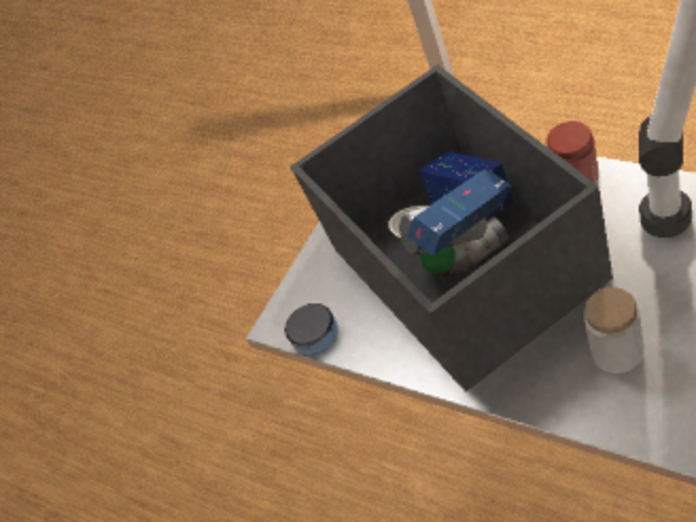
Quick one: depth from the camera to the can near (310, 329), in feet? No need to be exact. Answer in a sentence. The can near (310, 329) is at a depth of 5 ft.
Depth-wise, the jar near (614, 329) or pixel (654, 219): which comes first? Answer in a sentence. Weighing the jar near (614, 329) against pixel (654, 219) for camera distance, the nearer is the jar near (614, 329).
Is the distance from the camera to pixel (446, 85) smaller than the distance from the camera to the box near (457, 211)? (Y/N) N.
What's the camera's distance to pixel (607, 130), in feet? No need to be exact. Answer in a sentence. Seen from the camera, pixel (607, 130) lies at a depth of 9 ft.
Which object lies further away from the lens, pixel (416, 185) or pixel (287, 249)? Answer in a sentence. Comparing how far pixel (416, 185) and pixel (287, 249) are from the camera, the farther is pixel (287, 249).
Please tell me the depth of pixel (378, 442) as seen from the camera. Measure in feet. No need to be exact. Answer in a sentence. The estimated depth of pixel (378, 442) from the camera is 8 ft.
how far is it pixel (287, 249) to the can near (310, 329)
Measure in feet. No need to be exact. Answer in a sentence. The distance of pixel (287, 249) from the can near (310, 329) is about 5 ft.
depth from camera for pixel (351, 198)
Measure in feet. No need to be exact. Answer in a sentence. The distance between the camera and pixel (351, 198) comes out to 5 ft.
